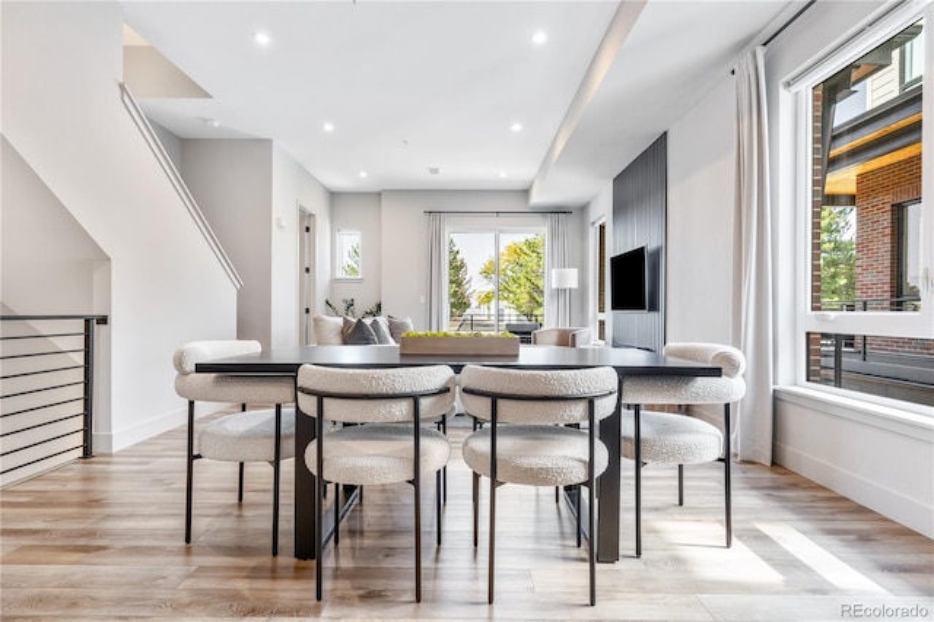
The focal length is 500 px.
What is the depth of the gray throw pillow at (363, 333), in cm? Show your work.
Endpoints: (343, 339), (377, 339)
True size ≈ 31.4 cm
Size in the image = 377 - 343 = 34 px
Depth = focal length * true size / size in the image = 500 * 31.4 / 34 = 461.8 cm
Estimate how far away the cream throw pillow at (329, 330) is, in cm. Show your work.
Endpoints: (312, 330), (343, 330)
True size ≈ 28.5 cm
Size in the image = 343 - 312 = 31 px
Depth = focal length * true size / size in the image = 500 * 28.5 / 31 = 459.7 cm
